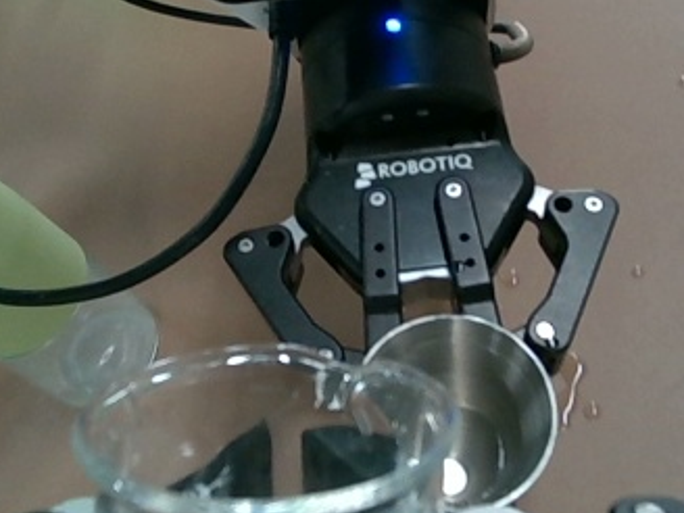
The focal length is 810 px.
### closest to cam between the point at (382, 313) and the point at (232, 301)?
The point at (382, 313)

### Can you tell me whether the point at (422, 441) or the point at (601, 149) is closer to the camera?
The point at (422, 441)

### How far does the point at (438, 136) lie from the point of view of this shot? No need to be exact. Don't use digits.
Ten inches

